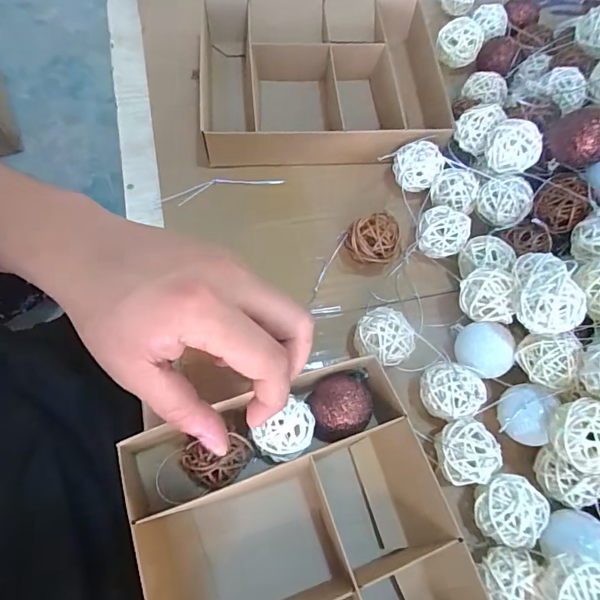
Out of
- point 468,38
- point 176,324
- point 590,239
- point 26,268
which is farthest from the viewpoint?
point 468,38

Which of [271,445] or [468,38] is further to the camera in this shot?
[468,38]

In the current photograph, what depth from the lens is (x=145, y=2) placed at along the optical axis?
1.411ft

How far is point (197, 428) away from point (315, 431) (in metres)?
0.083

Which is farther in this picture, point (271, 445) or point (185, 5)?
point (185, 5)

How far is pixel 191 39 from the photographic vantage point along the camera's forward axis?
0.437 meters

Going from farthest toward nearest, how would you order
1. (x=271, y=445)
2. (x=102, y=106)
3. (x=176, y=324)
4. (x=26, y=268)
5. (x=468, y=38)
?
(x=102, y=106) > (x=468, y=38) > (x=271, y=445) > (x=26, y=268) > (x=176, y=324)

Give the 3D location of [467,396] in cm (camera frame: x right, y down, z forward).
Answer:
(10.4, 6.0, 27.6)

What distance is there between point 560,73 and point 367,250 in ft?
0.691

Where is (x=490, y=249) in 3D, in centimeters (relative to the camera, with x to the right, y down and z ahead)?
(13.6, -3.6, 31.8)

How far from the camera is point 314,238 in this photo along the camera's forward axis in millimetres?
359

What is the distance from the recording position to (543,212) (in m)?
0.312

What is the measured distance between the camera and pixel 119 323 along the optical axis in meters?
0.208

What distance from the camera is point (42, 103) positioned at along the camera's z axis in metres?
1.396

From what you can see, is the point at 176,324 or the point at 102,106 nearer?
the point at 176,324

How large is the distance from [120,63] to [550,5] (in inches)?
18.14

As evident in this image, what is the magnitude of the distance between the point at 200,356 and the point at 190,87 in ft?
0.962

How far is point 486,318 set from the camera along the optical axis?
0.973 ft

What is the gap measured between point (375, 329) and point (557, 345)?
109 millimetres

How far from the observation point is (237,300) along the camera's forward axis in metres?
0.209

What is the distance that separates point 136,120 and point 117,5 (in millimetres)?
151

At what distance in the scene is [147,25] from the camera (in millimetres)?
436

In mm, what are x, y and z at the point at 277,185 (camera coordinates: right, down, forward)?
(-19, -98, 380)
